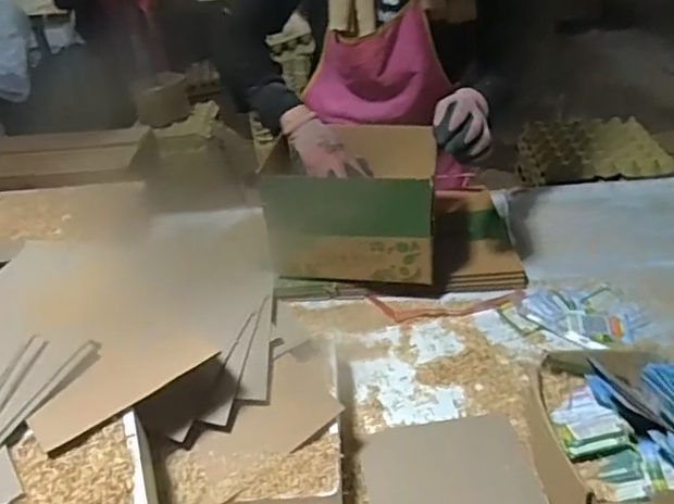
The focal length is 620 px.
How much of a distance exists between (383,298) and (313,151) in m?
0.267

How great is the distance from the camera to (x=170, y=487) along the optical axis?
0.629 meters

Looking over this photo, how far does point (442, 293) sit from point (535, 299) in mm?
141

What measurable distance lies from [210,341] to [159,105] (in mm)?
1632

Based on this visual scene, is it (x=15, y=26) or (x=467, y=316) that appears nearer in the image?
(x=467, y=316)

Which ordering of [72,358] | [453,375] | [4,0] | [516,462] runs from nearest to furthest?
[72,358]
[516,462]
[453,375]
[4,0]

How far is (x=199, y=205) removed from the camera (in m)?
2.201

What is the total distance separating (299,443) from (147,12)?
2.359 m

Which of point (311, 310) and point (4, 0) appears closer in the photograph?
point (311, 310)

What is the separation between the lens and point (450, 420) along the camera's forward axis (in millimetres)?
795

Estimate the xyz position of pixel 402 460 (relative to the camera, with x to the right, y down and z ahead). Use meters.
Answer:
(0.083, 0.261, 0.778)

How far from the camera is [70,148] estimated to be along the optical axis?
6.763 ft

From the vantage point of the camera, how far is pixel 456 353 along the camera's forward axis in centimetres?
88.1

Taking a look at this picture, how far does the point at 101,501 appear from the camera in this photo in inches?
21.03

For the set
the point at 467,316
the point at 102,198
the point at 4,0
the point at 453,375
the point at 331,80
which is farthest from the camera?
the point at 4,0

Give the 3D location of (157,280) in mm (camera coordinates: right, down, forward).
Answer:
(-236, 38, 814)

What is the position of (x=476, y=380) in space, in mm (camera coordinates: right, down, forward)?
(188, 174, 837)

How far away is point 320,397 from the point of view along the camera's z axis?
2.368 feet

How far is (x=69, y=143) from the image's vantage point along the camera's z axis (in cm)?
206.0

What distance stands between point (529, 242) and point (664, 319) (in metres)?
0.276

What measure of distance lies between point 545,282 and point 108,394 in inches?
28.37

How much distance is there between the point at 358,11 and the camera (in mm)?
1026

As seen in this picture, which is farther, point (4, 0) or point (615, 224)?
point (4, 0)
